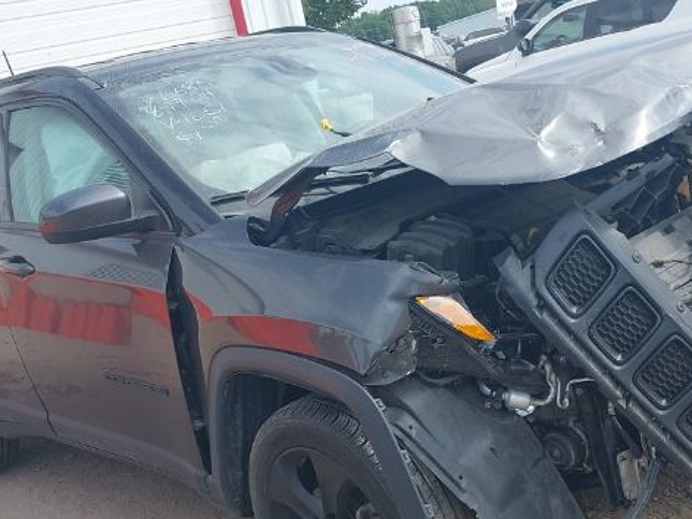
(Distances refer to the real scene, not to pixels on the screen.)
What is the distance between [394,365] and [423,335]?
122 millimetres

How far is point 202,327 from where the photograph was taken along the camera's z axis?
3.22m

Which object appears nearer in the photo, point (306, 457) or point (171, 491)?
point (306, 457)

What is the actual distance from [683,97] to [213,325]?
64.0 inches

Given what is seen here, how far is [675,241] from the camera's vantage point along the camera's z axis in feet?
10.3

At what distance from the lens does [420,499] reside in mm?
2662

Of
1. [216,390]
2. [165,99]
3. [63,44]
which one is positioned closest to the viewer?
[216,390]

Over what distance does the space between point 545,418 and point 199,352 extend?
1164 mm

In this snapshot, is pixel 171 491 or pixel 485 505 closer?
pixel 485 505

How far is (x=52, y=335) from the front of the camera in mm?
3918

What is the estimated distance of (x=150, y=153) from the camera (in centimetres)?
350

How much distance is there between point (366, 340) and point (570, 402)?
0.64 metres

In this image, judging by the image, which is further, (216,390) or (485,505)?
(216,390)

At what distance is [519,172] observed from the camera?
8.89 ft

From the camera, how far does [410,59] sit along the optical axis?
4817 millimetres

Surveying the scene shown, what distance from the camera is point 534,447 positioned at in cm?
281

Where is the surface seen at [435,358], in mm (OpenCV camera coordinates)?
(255, 281, 2775)

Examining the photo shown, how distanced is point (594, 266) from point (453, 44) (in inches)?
1034

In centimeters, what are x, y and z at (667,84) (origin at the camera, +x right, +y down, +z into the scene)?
(99, -54, 306)

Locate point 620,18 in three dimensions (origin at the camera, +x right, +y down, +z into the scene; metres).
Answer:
(3.22, -2.81, 11.70)

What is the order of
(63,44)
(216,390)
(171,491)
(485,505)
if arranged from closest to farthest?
(485,505) < (216,390) < (171,491) < (63,44)

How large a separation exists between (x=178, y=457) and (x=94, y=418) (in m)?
0.56

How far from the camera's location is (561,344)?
8.92ft
